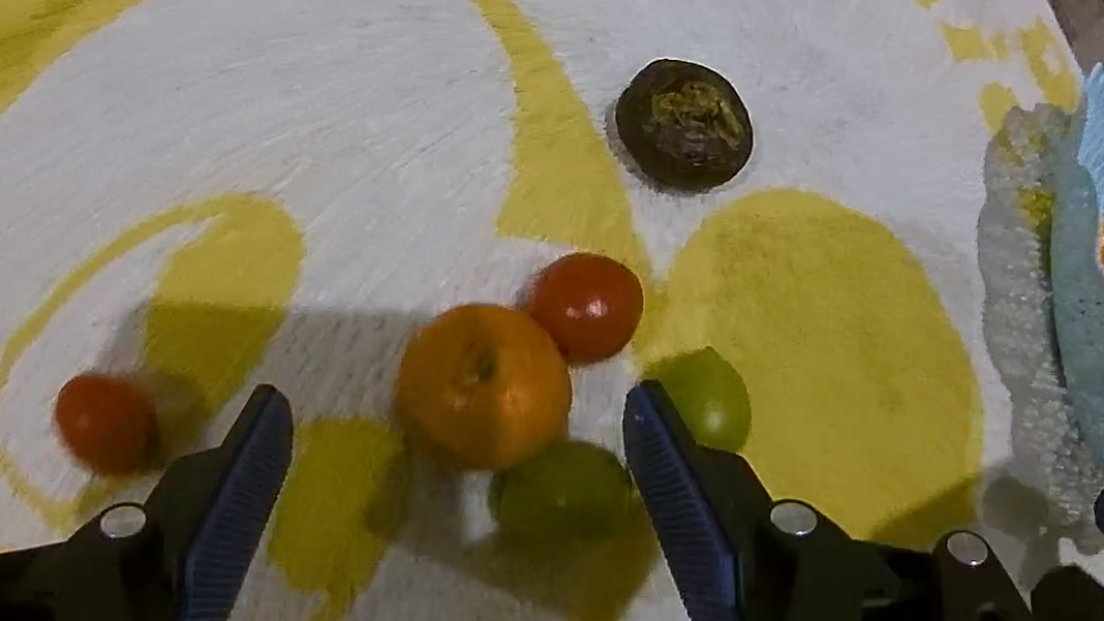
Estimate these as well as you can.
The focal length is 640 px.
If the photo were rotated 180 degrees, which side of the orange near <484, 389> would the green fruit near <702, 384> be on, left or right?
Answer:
left
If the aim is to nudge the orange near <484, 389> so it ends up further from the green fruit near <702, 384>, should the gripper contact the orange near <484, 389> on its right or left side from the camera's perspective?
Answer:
right
